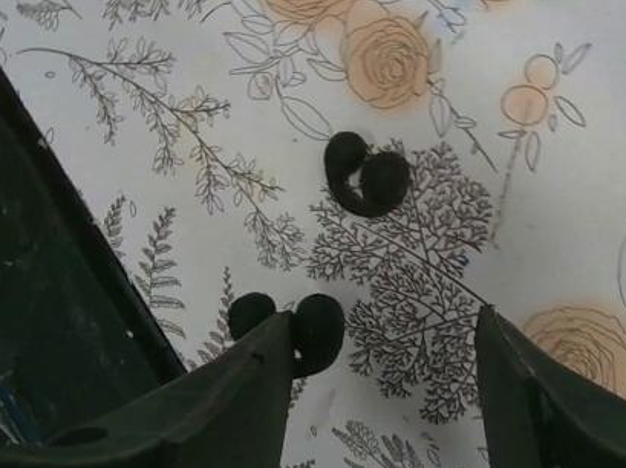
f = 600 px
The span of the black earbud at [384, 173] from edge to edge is 2.5 centimeters.
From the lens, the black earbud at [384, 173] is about 17.1 centimeters away.
